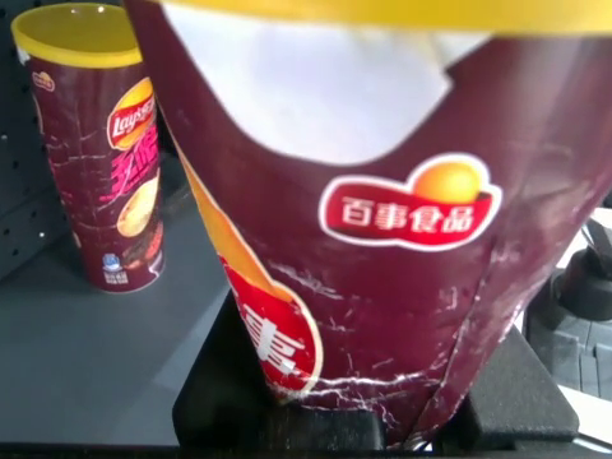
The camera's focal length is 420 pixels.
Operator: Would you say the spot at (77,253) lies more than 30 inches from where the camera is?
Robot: No
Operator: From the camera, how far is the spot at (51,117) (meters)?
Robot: About 0.247 meters
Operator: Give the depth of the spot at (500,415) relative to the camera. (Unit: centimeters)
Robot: About 6.6 centimeters
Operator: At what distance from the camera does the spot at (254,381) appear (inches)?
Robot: About 2.9 inches
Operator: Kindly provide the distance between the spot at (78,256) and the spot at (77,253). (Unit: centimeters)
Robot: About 0.5 centimeters
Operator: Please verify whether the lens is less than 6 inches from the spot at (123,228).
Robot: No
